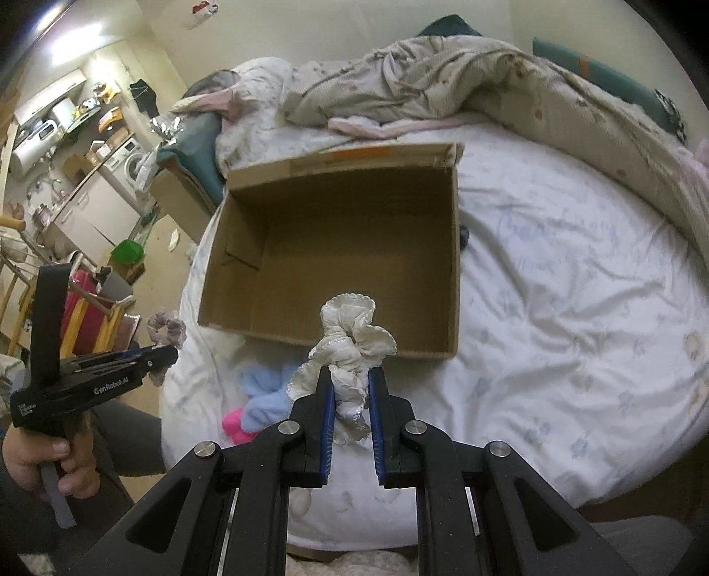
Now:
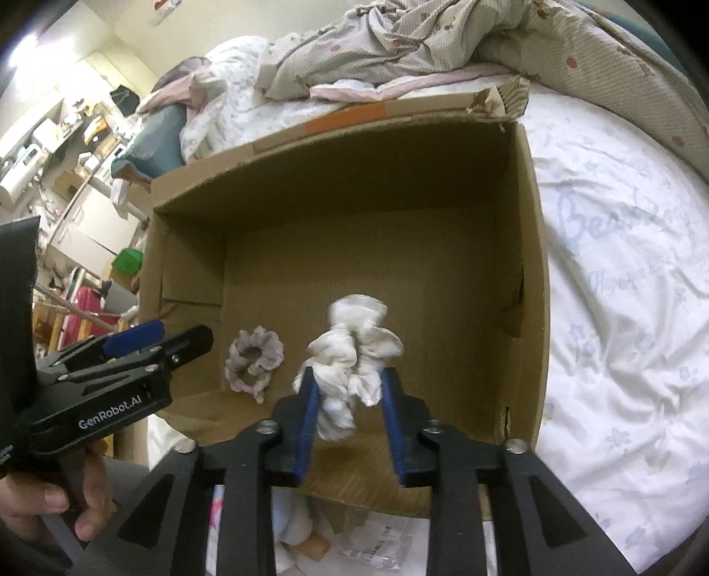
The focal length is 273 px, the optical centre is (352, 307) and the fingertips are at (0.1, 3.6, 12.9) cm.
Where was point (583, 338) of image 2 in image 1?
[509, 298]
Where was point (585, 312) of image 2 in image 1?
[512, 283]
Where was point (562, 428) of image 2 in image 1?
[497, 348]
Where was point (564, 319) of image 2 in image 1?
[497, 286]
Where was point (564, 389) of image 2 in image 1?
[496, 327]
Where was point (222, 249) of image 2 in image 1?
[265, 232]
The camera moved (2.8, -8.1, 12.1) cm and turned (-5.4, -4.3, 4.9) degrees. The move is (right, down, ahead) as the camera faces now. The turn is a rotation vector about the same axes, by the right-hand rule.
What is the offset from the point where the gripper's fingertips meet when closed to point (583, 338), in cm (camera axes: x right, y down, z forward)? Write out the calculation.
In image 1: (509, 298)
Lens distortion: too large to triangulate
Depth by eye: about 16.0 cm
Right of the camera: about 18.7 cm
Down from the camera: about 2.5 cm
Offset = (right, down, depth) - fingertips = (18.7, 2.5, 16.0) - (0.1, 3.6, 12.9) = (18.6, -1.1, 3.1) cm
Is that point where the fingertips would close? no
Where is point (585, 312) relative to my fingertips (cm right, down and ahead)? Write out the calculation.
In image 1: (512, 283)
Lens distortion: too large to triangulate
Depth by eye: about 16.5 cm
Right of the camera: about 19.4 cm
Down from the camera: about 0.4 cm
Offset = (right, down, depth) - fingertips = (19.4, 0.4, 16.5) - (0.1, 3.6, 12.9) = (19.3, -3.2, 3.6) cm
Is that point where the fingertips would close? no
